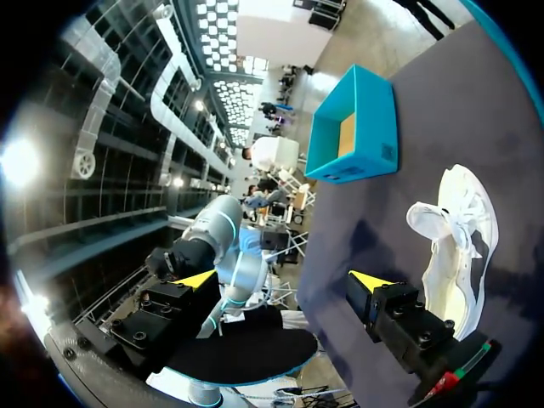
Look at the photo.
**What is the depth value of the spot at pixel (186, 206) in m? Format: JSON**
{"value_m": 7.00}

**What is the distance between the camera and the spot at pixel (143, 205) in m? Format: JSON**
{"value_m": 4.77}

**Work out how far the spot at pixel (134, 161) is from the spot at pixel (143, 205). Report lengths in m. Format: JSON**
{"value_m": 1.63}

